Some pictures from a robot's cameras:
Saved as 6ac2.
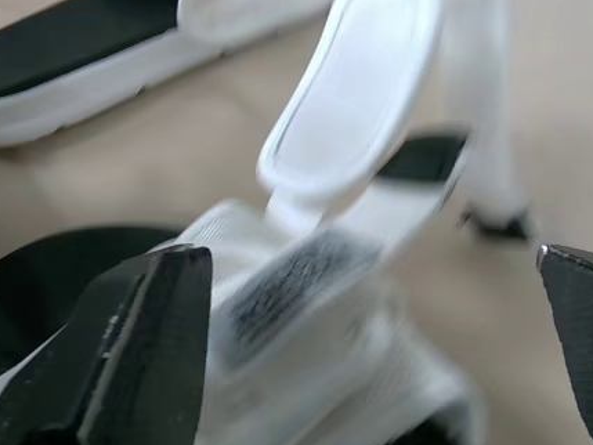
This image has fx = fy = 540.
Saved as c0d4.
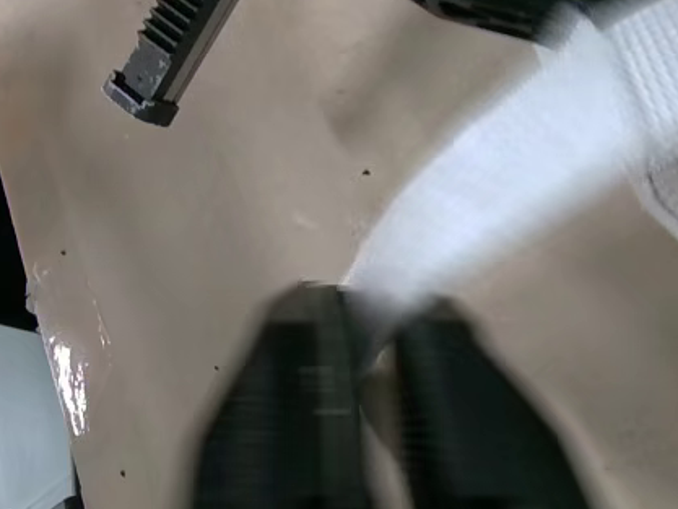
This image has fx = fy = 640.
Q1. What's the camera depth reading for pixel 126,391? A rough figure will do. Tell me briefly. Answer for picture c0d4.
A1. Roughly 184 mm.

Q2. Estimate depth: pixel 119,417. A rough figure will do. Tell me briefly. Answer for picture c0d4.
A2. Roughly 184 mm from the viewpoint.

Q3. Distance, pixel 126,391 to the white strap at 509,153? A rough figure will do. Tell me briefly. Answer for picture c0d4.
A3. roughly 151 mm

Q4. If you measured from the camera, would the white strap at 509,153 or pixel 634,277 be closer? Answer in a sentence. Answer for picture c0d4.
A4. The nearer one is the white strap at 509,153.

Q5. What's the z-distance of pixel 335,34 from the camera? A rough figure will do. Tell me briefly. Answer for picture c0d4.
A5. Maybe 165 mm.

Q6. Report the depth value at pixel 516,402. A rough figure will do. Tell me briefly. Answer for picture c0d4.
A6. 68 mm.

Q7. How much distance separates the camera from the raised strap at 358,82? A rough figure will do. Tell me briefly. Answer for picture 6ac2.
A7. Roughly 165 mm from the viewpoint.

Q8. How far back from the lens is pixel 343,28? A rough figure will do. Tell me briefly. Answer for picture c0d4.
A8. 163 mm from the camera.

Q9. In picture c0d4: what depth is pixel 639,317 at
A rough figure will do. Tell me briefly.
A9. 119 mm or so.

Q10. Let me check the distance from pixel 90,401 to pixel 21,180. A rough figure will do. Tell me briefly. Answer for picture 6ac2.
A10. Looks like 220 mm.

